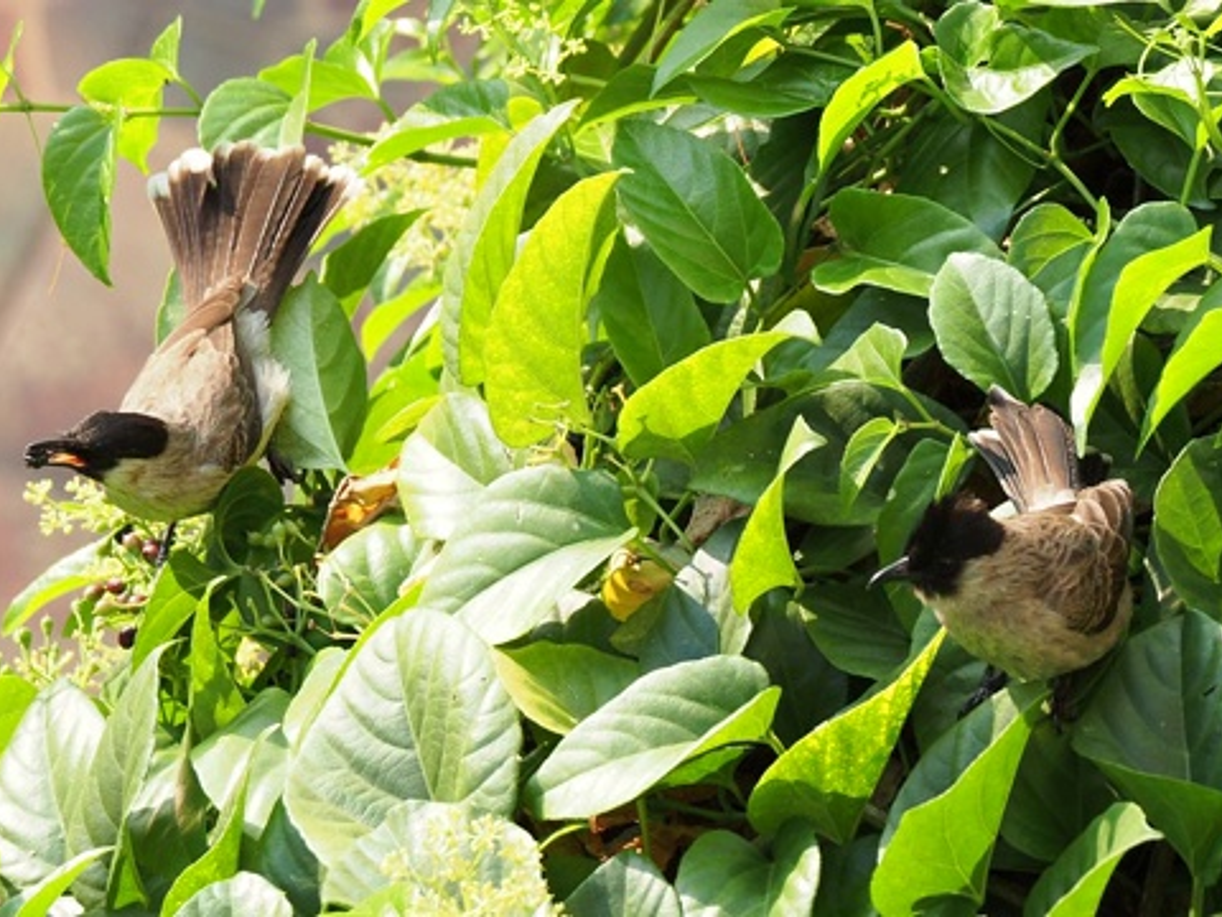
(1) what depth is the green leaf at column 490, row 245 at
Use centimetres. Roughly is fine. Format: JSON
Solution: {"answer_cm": 113}
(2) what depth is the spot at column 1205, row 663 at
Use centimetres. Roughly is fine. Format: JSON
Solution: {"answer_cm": 101}
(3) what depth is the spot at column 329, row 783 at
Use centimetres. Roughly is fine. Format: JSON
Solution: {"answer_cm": 106}
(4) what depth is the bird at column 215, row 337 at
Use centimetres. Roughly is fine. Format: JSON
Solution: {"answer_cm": 158}
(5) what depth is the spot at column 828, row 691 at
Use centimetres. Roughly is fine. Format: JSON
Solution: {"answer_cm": 107}
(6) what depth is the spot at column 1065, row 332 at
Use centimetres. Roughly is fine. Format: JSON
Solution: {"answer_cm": 109}
